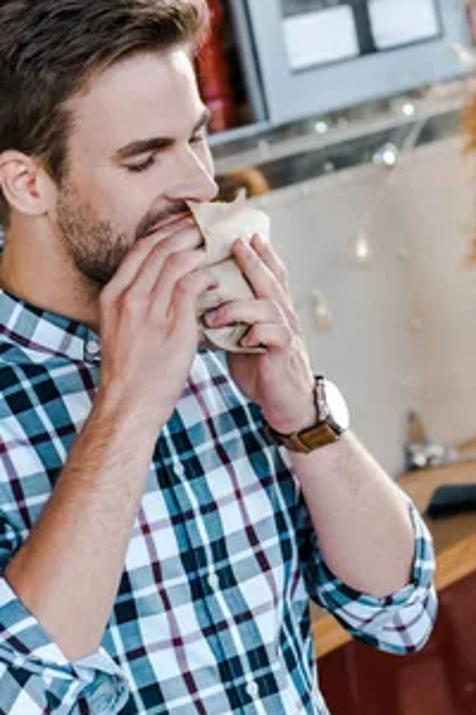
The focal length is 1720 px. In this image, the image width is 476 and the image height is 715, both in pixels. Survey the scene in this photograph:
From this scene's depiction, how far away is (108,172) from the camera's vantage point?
5.45 ft

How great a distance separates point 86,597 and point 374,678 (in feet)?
4.38

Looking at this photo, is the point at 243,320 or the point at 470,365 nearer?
the point at 243,320

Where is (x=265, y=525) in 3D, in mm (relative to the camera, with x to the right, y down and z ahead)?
(27, 168, 1740)

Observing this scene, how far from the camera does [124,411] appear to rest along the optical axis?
5.06ft

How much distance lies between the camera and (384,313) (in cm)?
345

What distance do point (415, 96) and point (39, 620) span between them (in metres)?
2.31

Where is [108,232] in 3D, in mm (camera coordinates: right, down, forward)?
(-126, -121, 1663)

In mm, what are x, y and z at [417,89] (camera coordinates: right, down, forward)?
(379, -564, 3593)

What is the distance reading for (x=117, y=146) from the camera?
5.45ft

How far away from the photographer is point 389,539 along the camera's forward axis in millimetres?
1769

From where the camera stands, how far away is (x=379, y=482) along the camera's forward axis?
1.77m

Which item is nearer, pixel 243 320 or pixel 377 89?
pixel 243 320

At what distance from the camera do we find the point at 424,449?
11.4ft

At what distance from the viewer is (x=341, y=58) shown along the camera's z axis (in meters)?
3.46

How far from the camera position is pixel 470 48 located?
12.2 feet

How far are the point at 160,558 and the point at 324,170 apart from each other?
1761 millimetres

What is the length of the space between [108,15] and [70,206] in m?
0.19

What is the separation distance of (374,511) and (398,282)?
5.80 ft

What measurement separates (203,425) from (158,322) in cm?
22
